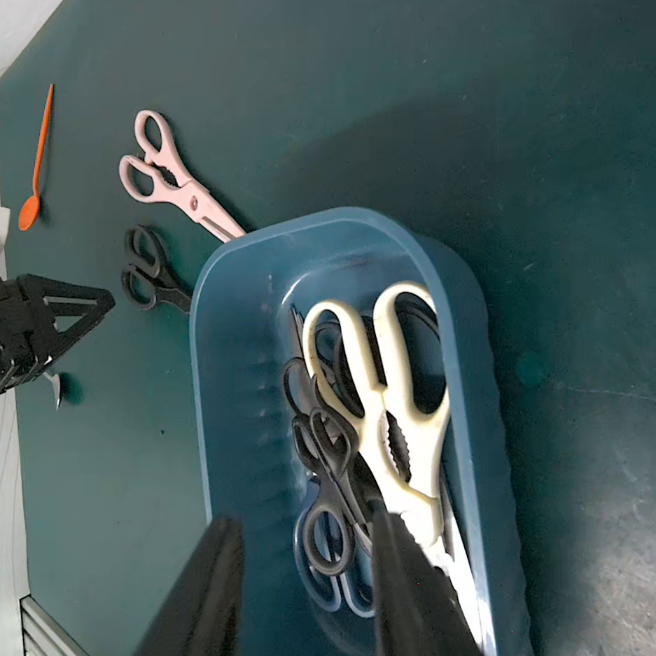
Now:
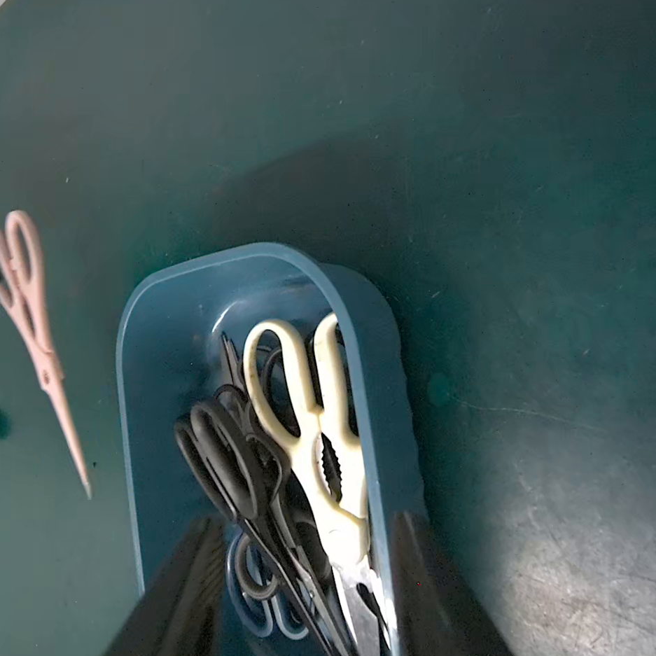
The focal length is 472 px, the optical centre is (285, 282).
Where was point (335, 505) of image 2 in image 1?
[404, 484]
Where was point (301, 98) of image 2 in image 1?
[381, 60]
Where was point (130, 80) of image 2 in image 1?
[200, 51]
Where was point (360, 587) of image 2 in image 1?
[435, 569]
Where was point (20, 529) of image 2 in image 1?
[92, 490]
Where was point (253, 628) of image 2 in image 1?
[320, 602]
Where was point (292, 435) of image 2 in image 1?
[356, 413]
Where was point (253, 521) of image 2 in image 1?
[325, 493]
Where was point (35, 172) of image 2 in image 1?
[106, 148]
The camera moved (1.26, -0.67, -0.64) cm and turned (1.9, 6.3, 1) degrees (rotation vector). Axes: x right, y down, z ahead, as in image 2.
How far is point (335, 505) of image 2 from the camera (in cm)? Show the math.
Match in image 1: (404, 484)
Lens distortion: small, but non-square pixels can throw off triangulation
Estimated depth ~ 24.4 cm
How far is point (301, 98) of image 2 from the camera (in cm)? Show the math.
Match in image 1: (381, 60)
Lens distortion: small, but non-square pixels can throw off triangulation
Estimated depth ~ 27.8 cm
